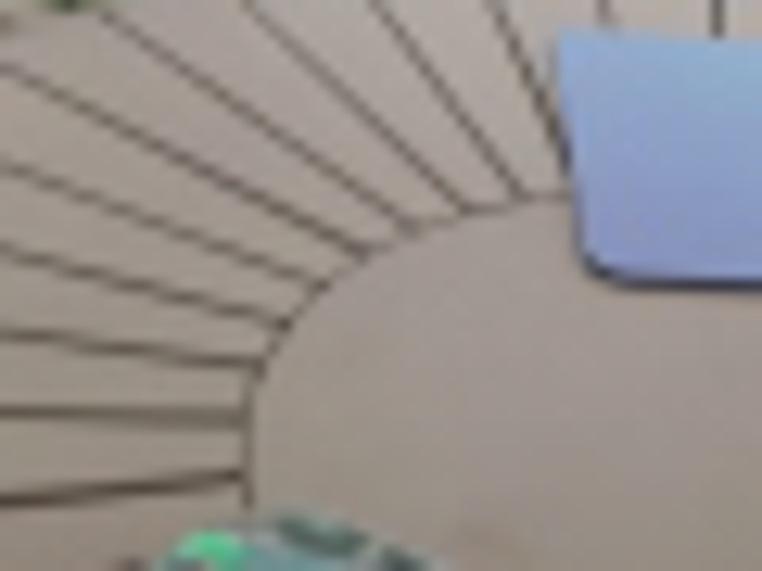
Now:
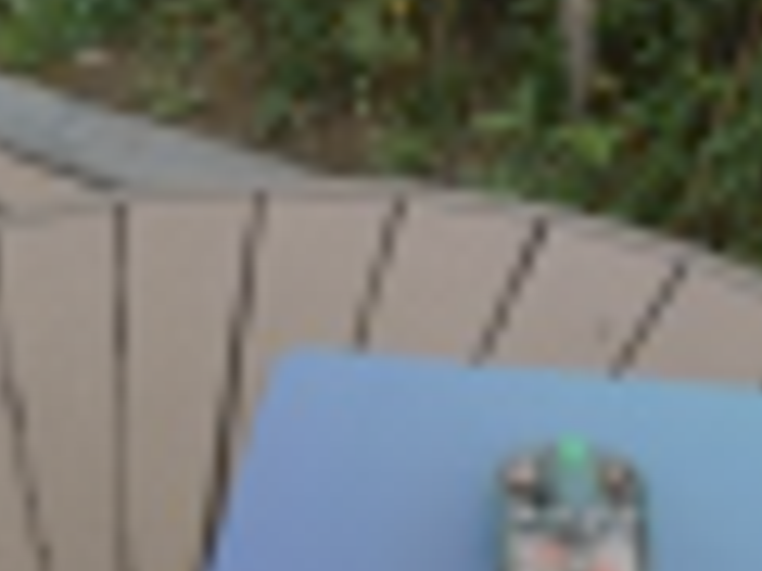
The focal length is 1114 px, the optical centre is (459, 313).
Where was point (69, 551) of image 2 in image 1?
[423, 142]
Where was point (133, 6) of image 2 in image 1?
hidden
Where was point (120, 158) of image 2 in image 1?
hidden
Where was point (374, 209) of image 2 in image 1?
out of view
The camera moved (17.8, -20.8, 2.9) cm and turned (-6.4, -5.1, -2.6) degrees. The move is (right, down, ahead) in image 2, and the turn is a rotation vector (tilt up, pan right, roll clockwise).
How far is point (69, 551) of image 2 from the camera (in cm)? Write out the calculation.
Match in image 1: (423, 142)
Lens distortion: too large to triangulate
Depth by eye ≈ 40.1 cm
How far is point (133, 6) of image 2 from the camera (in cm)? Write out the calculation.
Match in image 1: hidden, so can't triangulate
Depth by eye ≈ 211.3 cm
